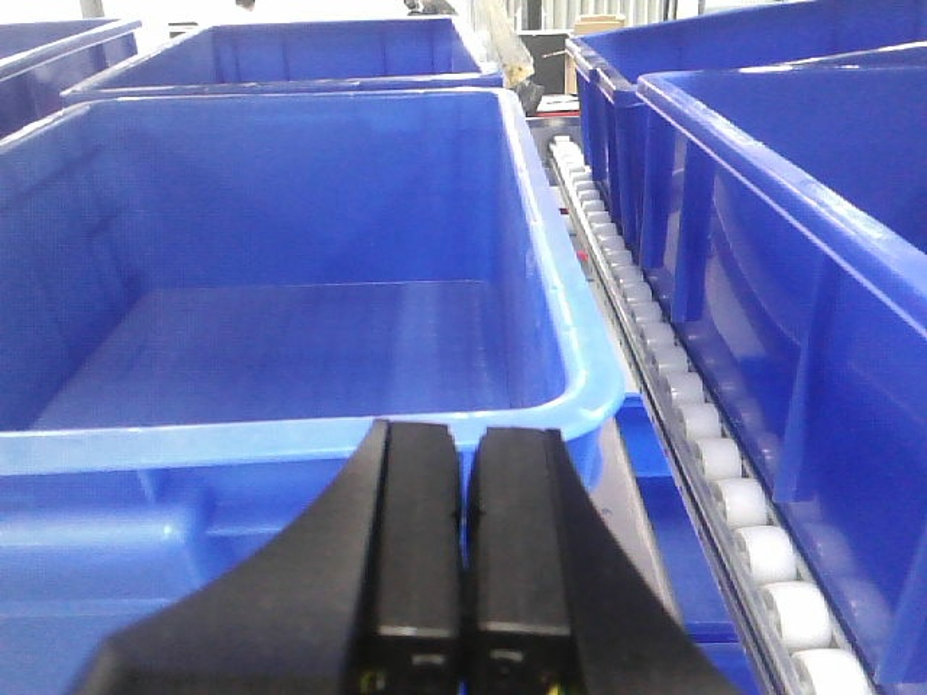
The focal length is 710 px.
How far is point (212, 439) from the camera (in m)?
0.174
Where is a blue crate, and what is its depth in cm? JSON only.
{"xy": [423, 51], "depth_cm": 99.7}
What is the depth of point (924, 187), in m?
0.595
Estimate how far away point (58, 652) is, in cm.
20.6
